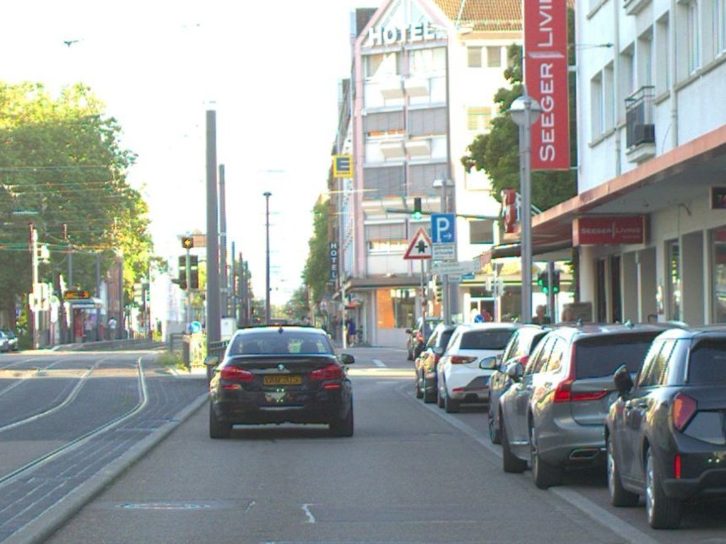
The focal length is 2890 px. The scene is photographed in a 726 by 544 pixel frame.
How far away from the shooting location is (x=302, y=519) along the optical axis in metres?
22.4

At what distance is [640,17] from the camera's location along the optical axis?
192 ft

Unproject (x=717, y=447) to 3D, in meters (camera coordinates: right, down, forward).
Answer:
(2.47, 1.22, 20.16)

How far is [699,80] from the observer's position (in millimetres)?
49626

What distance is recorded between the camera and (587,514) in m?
23.2

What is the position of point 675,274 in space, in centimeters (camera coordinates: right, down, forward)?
(599, 5, 5544)

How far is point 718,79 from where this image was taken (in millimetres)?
47482

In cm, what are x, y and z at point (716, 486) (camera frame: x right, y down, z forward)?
(246, 148, 2011)

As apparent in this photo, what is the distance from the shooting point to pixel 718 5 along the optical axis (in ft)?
163

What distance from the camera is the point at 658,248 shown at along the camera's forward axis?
2250 inches

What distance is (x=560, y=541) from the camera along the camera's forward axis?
66.5ft

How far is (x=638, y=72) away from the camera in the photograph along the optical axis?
202ft

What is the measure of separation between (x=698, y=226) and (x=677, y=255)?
15.2ft
